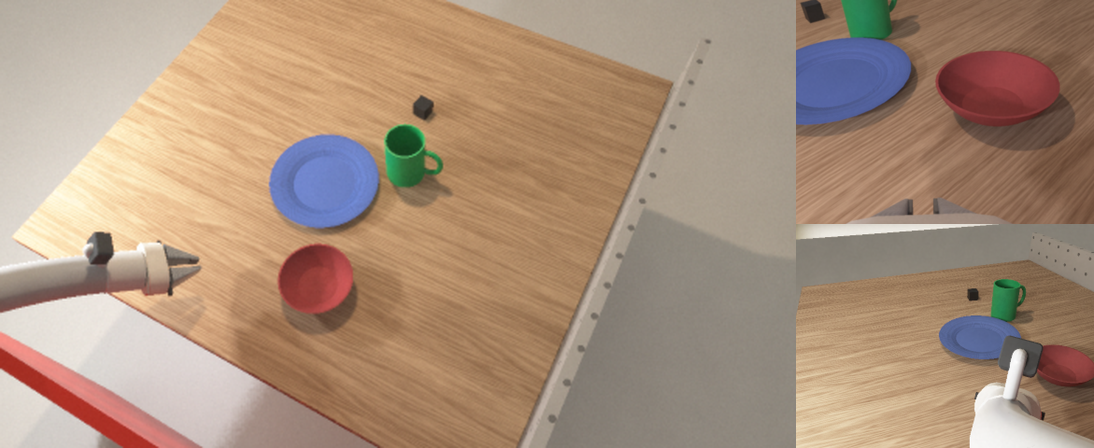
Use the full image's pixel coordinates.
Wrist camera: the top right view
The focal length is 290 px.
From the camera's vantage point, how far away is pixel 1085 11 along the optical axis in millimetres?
535

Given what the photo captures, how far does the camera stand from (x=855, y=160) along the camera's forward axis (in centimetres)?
27.2

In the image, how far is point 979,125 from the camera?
0.31 meters

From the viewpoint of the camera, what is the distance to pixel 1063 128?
304mm

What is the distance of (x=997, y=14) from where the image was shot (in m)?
0.54

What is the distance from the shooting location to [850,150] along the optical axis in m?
0.28

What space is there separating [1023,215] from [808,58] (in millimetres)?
360

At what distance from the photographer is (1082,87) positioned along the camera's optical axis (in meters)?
0.36

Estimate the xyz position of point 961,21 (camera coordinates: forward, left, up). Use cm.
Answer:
(52.3, -2.8, 15.7)

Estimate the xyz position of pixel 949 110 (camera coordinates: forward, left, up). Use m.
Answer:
(0.330, -0.004, 0.001)

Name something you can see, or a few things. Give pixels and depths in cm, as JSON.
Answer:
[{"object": "bowl", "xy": [996, 87], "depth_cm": 35.6}, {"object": "plate", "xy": [830, 80], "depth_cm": 37.8}, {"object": "block", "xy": [813, 11], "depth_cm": 53.4}]

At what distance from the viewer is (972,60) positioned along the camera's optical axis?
0.36m
